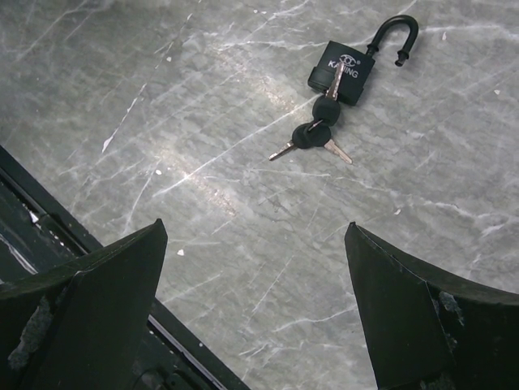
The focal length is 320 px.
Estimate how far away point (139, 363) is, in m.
0.425
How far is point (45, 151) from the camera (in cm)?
45.1
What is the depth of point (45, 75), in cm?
44.5
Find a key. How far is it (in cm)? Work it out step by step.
Pixel: (327, 107)
Opposite edges: (322, 119), (345, 67)
Apparent size = √((345 − 322)² + (119 − 67)²) = 57 px
Real size ≈ 5.6 cm
Distance = focal length × real size / apparent size = 320 × 5.6 / 57 = 31.4 cm
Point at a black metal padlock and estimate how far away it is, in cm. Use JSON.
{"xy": [359, 64], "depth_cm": 32.2}
